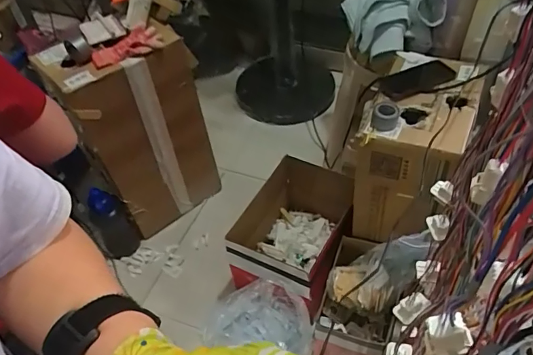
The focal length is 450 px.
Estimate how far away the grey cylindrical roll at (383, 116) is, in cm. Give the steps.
Endpoints: (385, 101), (385, 132)
True span ≈ 6.4 cm
Apparent span = 132 − 101 = 31 px
Depth = focal length × true span ÷ apparent span = 450 × 6.4 ÷ 31 = 92.9 cm
